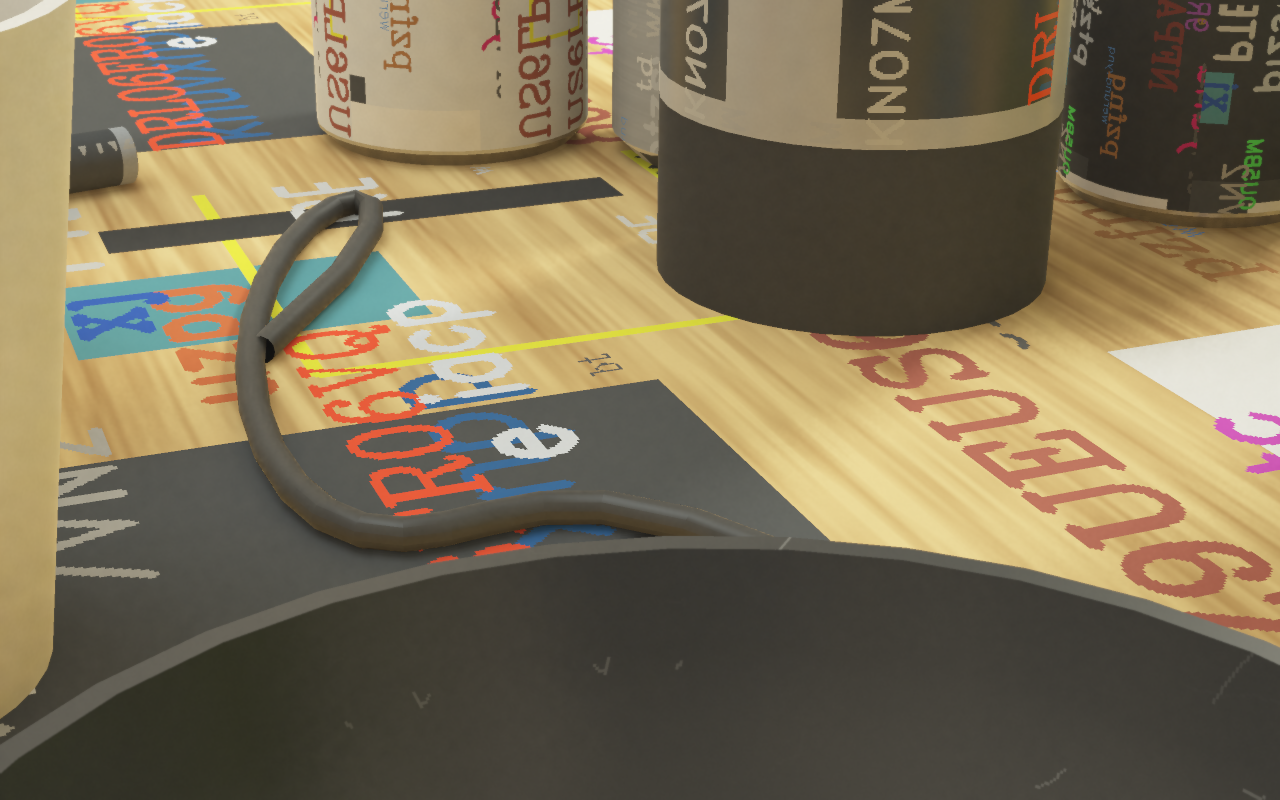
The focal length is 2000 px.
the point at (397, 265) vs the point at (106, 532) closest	point at (106, 532)
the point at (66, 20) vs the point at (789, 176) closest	point at (66, 20)
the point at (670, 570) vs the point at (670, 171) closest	point at (670, 570)
